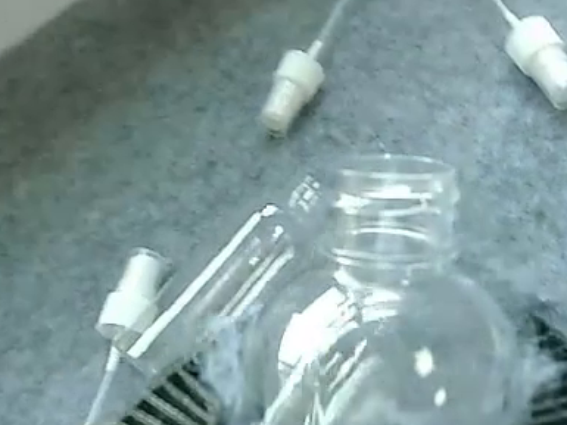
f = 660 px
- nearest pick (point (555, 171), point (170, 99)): Point (555, 171).
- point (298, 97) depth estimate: 33.9 cm.
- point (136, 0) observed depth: 43.1 cm.
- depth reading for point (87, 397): 29.1 cm.
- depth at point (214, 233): 32.2 cm.
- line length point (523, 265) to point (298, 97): 13.8 cm.
